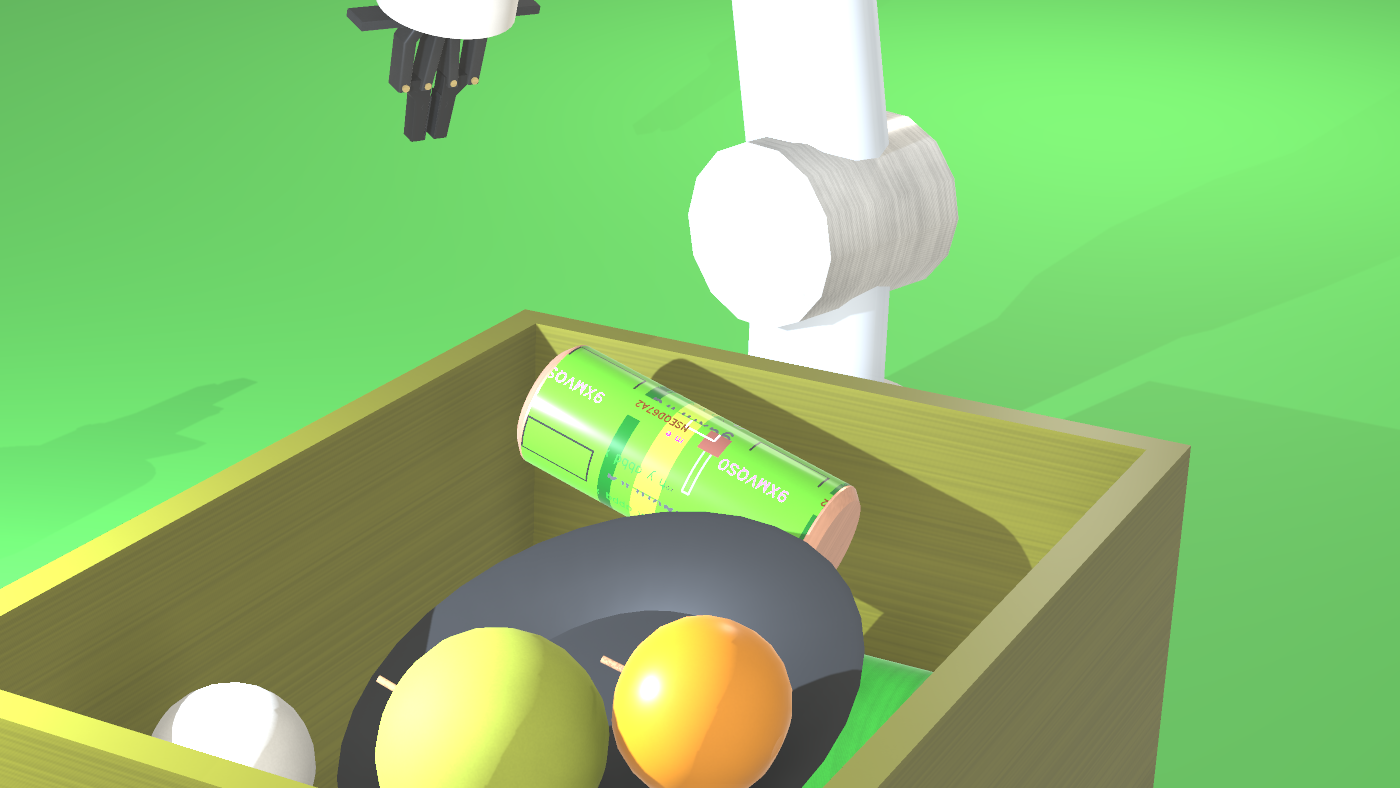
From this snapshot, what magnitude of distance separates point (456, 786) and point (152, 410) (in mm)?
690

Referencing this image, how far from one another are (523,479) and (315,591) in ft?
0.51

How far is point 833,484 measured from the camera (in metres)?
0.97

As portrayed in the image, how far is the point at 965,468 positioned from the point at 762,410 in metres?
0.09

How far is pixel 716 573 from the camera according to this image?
922mm

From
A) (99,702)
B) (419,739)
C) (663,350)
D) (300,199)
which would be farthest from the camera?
(300,199)

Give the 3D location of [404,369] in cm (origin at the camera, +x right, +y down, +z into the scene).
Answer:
(-17.7, -1.5, 151.0)

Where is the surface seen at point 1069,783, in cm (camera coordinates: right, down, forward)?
(13.3, 14.1, 90.9)

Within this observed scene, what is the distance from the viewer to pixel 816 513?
960mm

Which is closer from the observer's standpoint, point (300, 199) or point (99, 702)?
point (99, 702)

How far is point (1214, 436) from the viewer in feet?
4.76

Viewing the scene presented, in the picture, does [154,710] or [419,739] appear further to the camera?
[154,710]

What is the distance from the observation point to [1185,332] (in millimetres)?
1621

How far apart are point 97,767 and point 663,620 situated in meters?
0.25

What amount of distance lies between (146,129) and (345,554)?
109.5 centimetres

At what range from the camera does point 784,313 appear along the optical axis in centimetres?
130.6

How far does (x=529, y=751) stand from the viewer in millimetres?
797

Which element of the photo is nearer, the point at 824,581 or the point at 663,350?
the point at 824,581

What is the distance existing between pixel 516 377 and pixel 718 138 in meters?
0.98

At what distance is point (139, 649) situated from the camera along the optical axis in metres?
0.87

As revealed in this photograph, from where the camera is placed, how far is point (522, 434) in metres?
1.00

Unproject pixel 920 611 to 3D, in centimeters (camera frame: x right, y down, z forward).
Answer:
(9.1, 9.0, 103.8)

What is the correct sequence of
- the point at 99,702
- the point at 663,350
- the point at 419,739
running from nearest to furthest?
1. the point at 419,739
2. the point at 99,702
3. the point at 663,350
